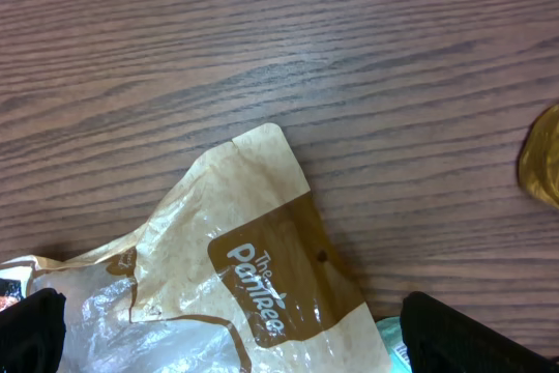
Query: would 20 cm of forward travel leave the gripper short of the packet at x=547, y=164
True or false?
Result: False
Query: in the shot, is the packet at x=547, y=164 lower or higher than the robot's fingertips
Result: Higher
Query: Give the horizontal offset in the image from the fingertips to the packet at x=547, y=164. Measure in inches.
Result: 6.0 right
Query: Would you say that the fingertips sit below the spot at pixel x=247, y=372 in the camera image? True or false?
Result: False
